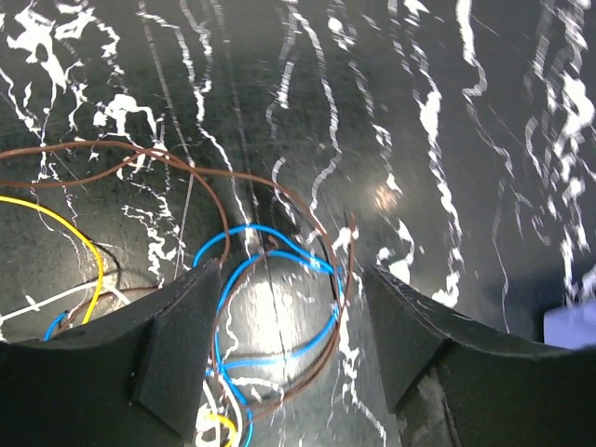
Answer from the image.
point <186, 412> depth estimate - 104 mm.
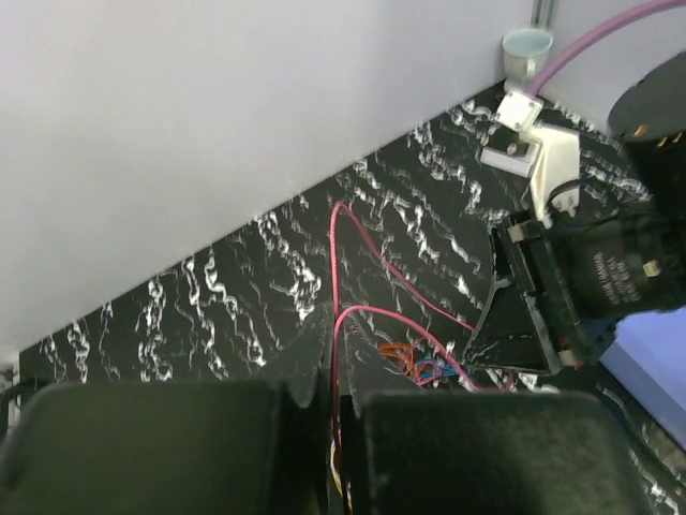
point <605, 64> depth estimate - 725 mm.
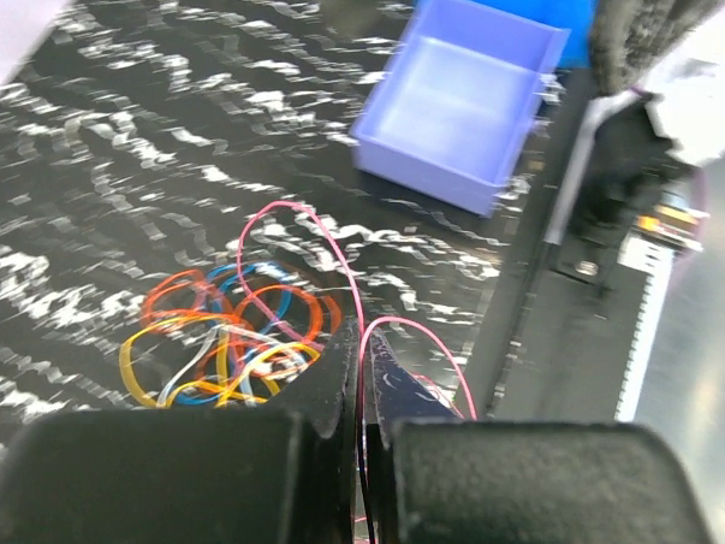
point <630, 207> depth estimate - 456 mm.
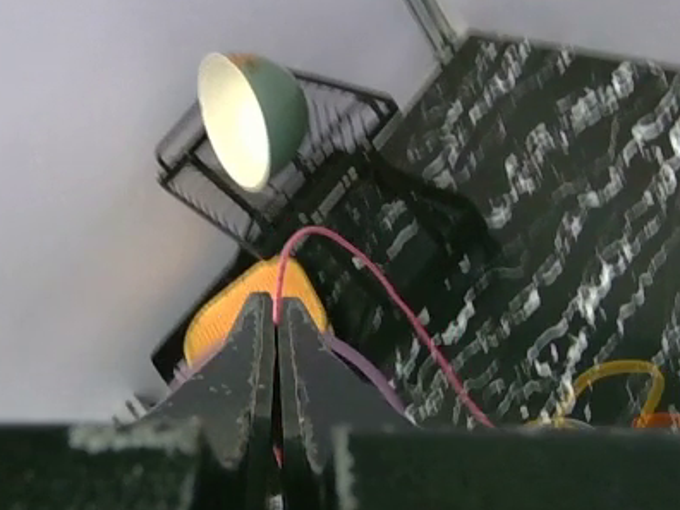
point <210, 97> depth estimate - 771 mm.
